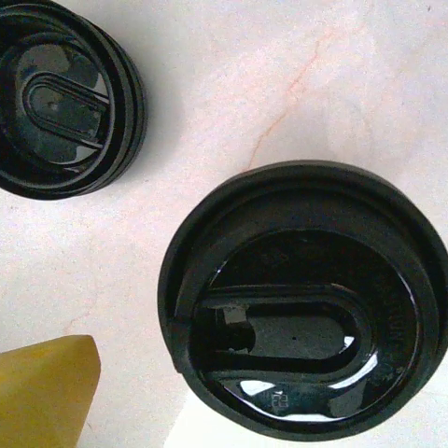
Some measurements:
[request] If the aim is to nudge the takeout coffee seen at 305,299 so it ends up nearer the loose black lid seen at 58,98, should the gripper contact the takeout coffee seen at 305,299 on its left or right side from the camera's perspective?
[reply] right
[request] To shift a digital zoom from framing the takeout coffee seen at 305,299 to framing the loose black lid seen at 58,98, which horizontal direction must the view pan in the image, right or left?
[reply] left
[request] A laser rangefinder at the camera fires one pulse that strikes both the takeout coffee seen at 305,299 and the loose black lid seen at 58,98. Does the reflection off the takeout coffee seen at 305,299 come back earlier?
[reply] yes
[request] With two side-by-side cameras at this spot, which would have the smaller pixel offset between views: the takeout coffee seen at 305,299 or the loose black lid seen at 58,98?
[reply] the loose black lid
